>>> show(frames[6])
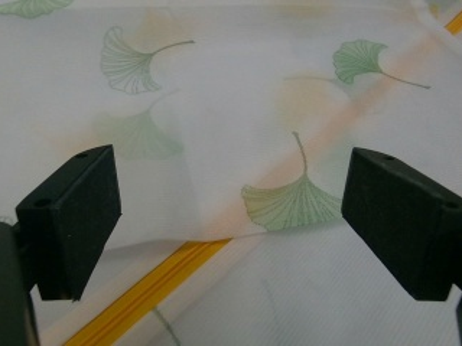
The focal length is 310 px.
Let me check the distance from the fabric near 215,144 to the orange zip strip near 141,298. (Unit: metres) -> 0.086 m.
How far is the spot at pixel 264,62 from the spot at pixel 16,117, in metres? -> 0.156 m.
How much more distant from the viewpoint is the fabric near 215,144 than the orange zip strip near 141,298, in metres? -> 0.046 m.
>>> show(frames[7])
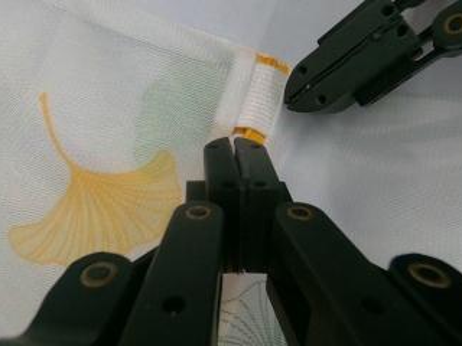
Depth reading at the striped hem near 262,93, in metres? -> 0.113 m.
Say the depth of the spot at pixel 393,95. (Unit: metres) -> 0.128 m.
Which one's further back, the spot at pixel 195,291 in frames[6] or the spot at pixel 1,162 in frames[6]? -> The spot at pixel 1,162 in frames[6].
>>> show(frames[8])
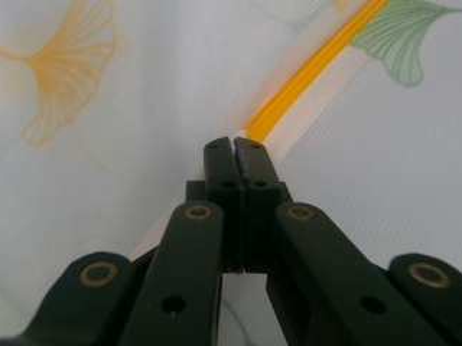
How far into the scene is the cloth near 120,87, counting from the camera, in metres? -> 0.123 m.
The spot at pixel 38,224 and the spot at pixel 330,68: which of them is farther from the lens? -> The spot at pixel 330,68.
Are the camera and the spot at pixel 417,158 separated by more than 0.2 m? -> No.
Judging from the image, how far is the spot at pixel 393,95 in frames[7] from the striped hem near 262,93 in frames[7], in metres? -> 0.055 m.
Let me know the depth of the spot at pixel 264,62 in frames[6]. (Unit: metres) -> 0.208 m.
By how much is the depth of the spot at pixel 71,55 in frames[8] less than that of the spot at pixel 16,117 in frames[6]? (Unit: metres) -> 0.054 m.
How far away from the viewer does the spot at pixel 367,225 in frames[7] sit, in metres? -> 0.118 m.
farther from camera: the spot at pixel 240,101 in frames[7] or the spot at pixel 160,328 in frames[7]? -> The spot at pixel 240,101 in frames[7].
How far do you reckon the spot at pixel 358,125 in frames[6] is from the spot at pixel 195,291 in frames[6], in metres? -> 0.128 m.
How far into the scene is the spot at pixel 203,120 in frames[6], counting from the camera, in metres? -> 0.181 m.
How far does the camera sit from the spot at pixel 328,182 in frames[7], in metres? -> 0.118 m.
